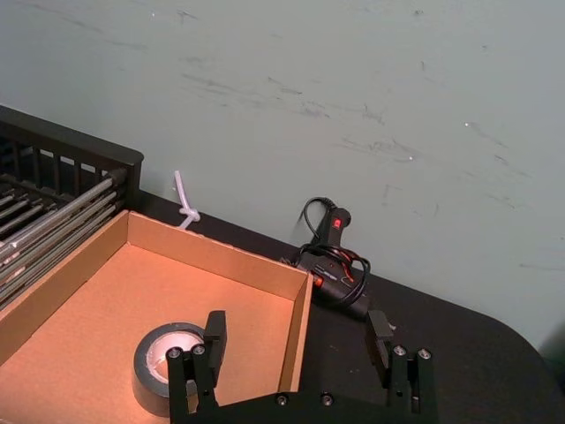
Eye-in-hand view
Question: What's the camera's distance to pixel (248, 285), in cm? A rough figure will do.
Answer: Maybe 36 centimeters.

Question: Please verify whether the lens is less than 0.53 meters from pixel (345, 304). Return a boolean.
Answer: True

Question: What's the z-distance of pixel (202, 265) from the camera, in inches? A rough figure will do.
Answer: Close to 14 inches.

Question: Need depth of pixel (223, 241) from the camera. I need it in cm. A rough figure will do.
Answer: 41 centimeters.

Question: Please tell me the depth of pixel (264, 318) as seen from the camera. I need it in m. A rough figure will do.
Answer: Close to 0.33 meters.

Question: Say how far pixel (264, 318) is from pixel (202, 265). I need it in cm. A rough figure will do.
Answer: ~9 centimeters

